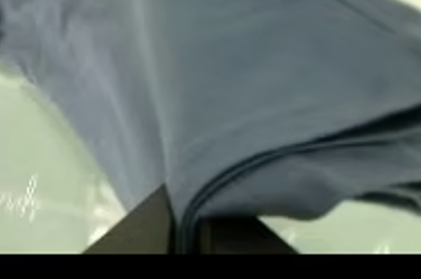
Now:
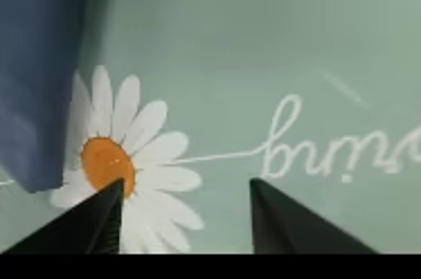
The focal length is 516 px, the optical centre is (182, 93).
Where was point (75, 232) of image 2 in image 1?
on the gripper
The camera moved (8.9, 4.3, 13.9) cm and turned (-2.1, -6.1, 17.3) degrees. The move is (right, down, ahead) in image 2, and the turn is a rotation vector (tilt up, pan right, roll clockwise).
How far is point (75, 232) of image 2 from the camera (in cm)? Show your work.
Same point in image 1: it moves with the camera, so can't triangulate
Depth ≈ 14.2 cm
